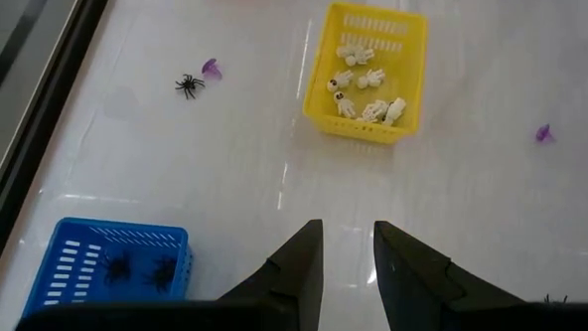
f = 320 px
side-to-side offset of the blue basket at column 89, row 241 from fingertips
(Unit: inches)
Left 8.9 in.
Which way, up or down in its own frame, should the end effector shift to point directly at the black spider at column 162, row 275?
Down.
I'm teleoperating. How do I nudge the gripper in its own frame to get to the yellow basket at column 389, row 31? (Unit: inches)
Right 2.7 in; up 3.5 in; forward 12.3 in.
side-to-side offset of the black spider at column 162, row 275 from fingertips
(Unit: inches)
Left 6.4 in.
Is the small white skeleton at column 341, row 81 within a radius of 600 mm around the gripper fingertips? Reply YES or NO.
YES.
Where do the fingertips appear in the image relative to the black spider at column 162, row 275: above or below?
Above.
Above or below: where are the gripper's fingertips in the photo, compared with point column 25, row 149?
Below.
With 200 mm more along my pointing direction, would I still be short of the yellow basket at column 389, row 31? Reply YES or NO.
YES.
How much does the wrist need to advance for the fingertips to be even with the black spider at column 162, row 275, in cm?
15.8 cm.
